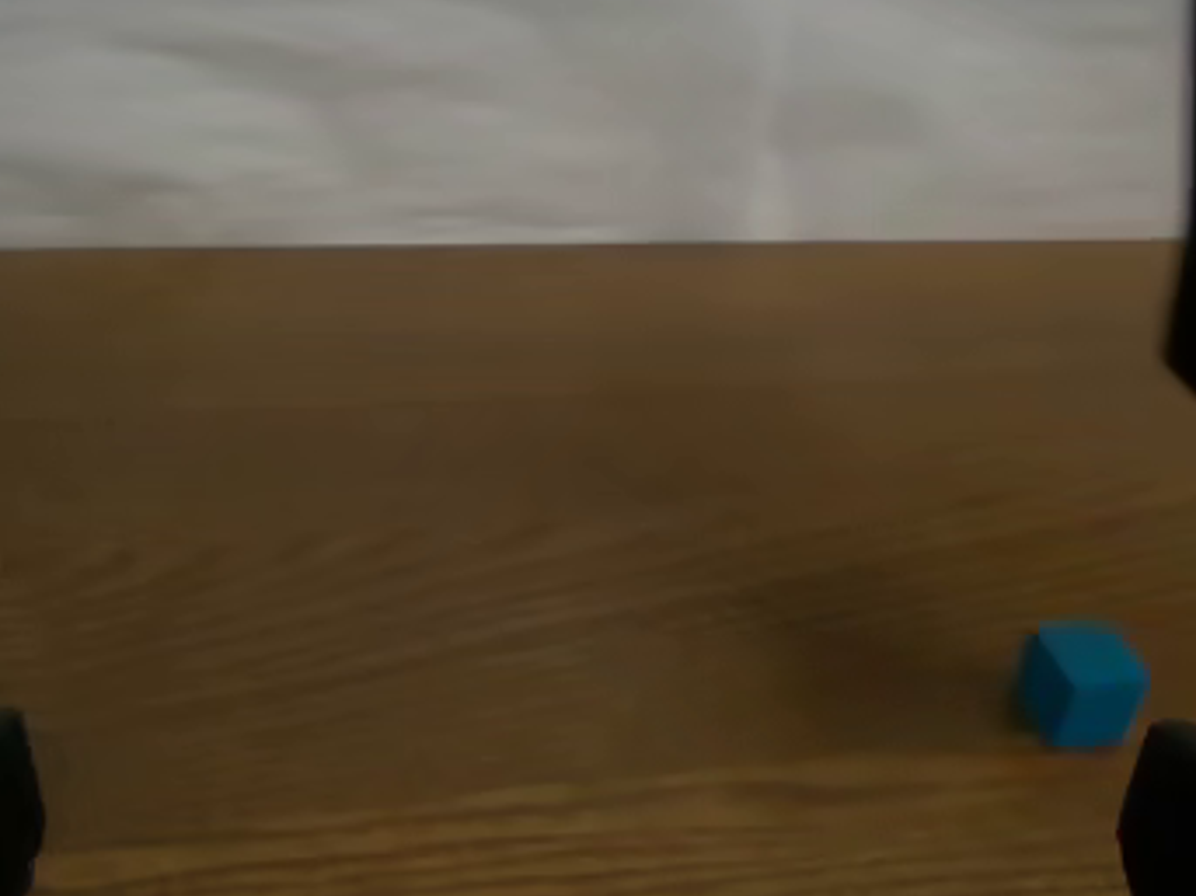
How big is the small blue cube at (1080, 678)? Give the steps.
Real size ~ 3.8 cm
Edge pixels: (1080, 622), (1080, 747)
Apparent size = 747 - 622 = 125 px
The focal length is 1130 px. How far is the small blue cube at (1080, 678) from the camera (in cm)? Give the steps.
Depth = focal length * real size / apparent size = 1130 * 3.8 / 125 = 34.4 cm
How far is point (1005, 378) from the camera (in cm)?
55.1
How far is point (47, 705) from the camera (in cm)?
32.9
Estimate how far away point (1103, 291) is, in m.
0.651
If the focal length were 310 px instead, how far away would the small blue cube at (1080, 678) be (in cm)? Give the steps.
Depth = focal length * real size / apparent size = 310 * 3.8 / 125 = 9.4 cm
